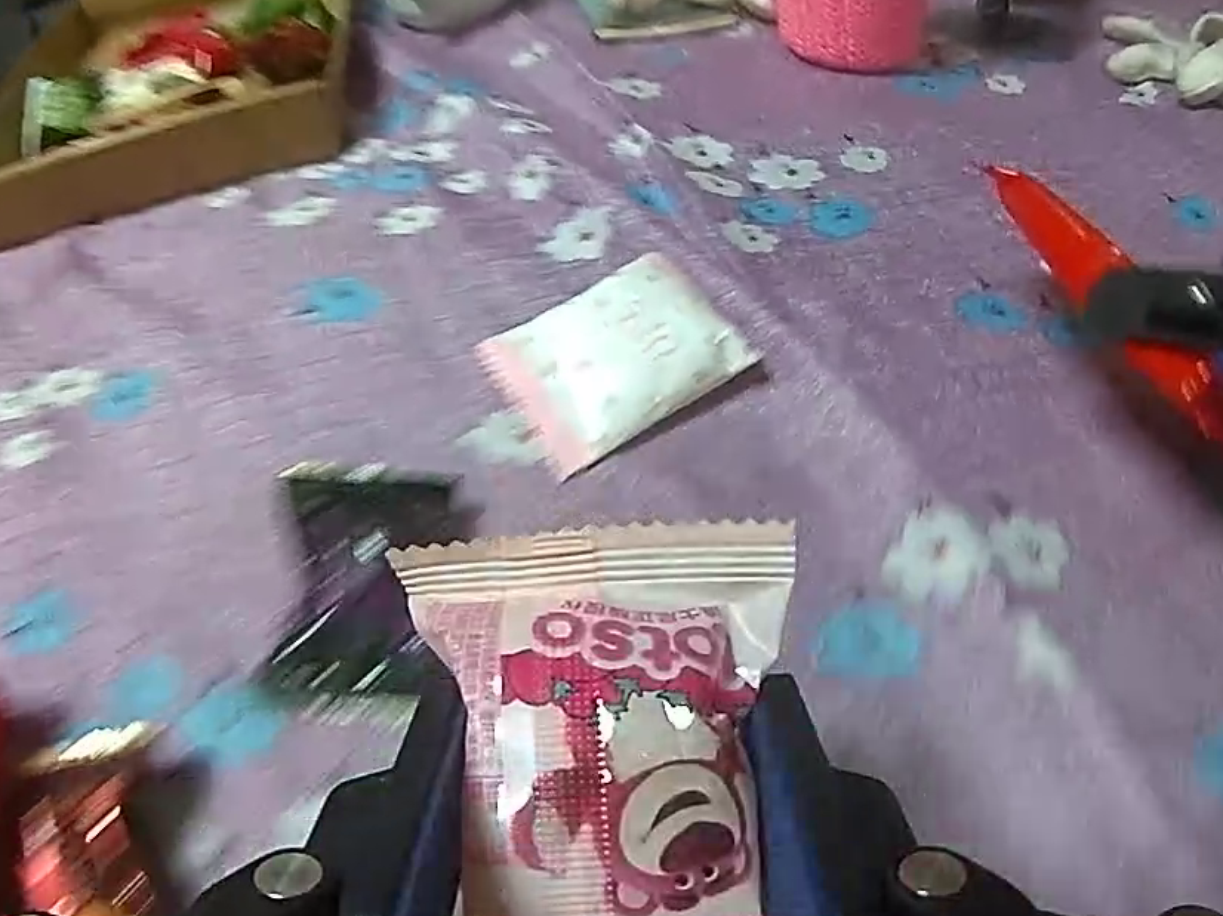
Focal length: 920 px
Prompt: If the strawberry bear at (621, 798) and the dark crinkled wrapper at (357, 589) swapped places, would the strawberry bear at (621, 798) look smaller to the camera afterward?
Response: yes

Prompt: If a robot used the dark crinkled wrapper at (357, 589)'s position as its estimate of where the strawberry bear at (621, 798) is, which way would that estimate be off in the image, left or right?
Response: left

Prompt: Reading this photo right to left, which comes first, the dark crinkled wrapper at (357, 589) or the white-and-pink sachet at (616, 360)?
Response: the white-and-pink sachet

Prompt: Suppose scene points in front of the lens get negative z values. Which object's z is the minimum of the two, the strawberry bear at (621, 798) or the dark crinkled wrapper at (357, 589)?
Response: the dark crinkled wrapper

